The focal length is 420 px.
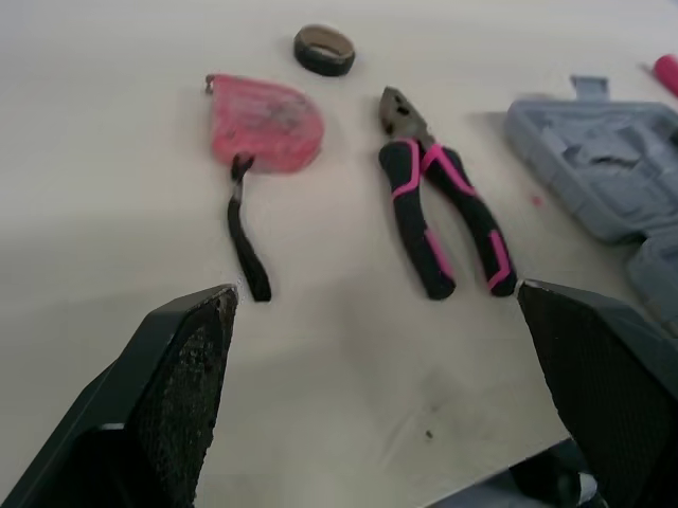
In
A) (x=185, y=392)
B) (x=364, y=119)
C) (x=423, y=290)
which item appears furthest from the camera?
(x=364, y=119)

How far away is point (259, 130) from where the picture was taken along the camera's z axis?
0.662 ft

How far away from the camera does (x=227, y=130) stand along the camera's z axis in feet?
0.64

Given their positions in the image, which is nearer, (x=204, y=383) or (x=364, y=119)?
(x=204, y=383)

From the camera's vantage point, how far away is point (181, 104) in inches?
8.04

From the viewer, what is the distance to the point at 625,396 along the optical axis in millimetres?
66

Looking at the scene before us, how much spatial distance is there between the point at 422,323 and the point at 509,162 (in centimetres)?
14.2

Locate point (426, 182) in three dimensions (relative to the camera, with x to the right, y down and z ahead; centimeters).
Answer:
(4.5, -3.9, 22.2)

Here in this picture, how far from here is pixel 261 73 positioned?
0.793 feet

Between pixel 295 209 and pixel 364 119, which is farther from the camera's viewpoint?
pixel 364 119

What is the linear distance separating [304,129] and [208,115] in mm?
48

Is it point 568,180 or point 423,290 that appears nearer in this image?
point 423,290

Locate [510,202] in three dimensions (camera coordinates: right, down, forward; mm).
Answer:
(94, -29, 233)

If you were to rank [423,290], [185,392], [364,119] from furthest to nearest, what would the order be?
[364,119] → [423,290] → [185,392]

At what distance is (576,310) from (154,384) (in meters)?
0.08

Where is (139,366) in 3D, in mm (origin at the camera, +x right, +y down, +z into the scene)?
(-31, 17, 63)

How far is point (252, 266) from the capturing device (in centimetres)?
15.9

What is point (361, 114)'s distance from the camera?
0.24m

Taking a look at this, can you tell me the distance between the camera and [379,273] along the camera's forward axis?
17.7cm

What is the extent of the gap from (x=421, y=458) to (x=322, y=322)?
0.188 feet

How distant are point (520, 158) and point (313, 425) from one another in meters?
0.22

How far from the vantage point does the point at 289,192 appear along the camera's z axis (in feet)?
0.62

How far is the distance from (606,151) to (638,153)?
0.04 metres
